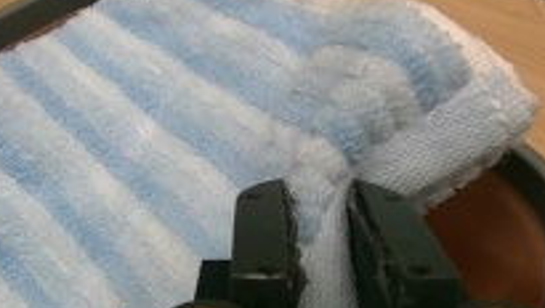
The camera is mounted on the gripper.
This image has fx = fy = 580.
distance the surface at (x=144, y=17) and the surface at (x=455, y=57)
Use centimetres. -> About 9.9 centimeters apart.
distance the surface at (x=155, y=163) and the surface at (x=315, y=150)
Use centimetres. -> About 4.9 centimeters apart.
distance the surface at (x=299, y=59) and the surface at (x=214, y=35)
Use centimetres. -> About 2.9 centimeters apart.
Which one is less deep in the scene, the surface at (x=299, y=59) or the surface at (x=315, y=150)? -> It's the surface at (x=315, y=150).
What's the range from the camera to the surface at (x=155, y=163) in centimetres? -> 14.7 centimeters or so.
